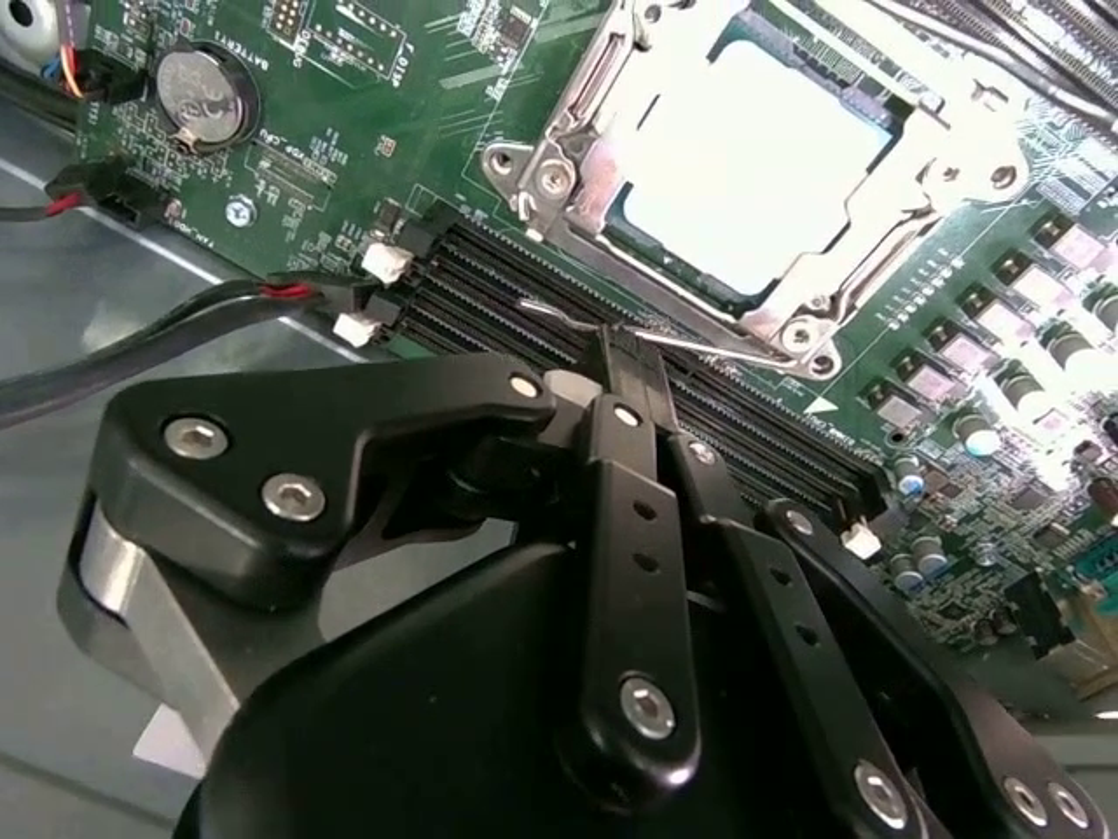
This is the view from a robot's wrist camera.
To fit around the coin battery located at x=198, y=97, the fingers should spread 0.023 m.
